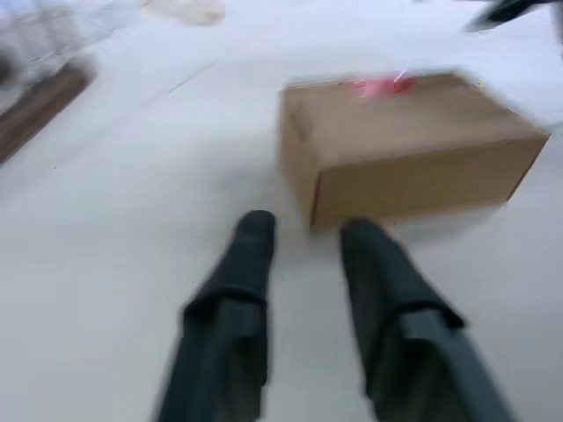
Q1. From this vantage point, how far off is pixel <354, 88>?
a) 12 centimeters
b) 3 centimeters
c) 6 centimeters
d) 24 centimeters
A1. d) 24 centimeters

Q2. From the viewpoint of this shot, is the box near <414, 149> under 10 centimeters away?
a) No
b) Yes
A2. a) No

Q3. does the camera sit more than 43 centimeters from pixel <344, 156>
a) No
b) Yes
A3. a) No

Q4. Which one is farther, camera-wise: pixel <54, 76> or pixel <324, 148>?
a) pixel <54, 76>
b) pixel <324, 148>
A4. a) pixel <54, 76>

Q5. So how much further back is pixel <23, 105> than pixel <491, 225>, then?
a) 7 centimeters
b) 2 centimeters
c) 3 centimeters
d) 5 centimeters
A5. a) 7 centimeters

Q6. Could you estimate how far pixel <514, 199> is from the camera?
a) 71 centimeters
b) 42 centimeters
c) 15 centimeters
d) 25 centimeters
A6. d) 25 centimeters

